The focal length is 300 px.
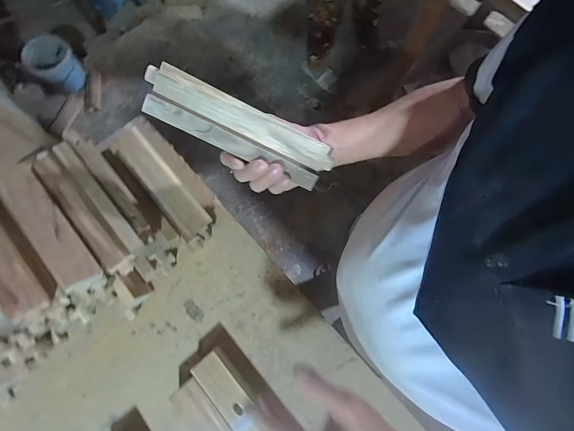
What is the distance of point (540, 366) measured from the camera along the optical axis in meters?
0.193

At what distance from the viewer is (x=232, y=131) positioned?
1.197 feet

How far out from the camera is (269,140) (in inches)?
14.64

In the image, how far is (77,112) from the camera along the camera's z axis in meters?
1.494

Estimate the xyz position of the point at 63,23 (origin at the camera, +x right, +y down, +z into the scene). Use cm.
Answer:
(-120.3, -103.3, 163.5)

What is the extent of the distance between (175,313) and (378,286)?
0.365 meters

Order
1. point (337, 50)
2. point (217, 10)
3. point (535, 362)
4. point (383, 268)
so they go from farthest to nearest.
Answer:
point (217, 10), point (337, 50), point (383, 268), point (535, 362)

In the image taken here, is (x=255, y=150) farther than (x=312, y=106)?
No

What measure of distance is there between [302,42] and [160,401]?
1.711 metres

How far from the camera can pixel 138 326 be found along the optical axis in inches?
20.19

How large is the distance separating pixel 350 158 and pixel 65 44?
66.99 inches

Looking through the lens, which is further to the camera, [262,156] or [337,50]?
[337,50]

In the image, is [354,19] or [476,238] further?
[354,19]

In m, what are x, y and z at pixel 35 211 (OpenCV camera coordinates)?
(-0.345, -0.005, 0.418)

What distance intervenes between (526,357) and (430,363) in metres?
0.088

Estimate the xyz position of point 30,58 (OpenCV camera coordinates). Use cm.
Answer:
(-116.9, -71.5, 138.3)

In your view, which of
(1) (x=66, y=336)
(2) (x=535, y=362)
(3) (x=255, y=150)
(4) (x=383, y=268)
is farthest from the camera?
(1) (x=66, y=336)

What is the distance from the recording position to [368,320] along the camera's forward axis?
337 millimetres

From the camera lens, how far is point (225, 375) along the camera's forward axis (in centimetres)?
46.2

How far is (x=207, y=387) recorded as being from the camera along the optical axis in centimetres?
45.5

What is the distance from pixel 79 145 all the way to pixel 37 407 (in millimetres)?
413

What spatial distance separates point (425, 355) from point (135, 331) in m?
0.453

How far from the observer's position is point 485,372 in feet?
0.744
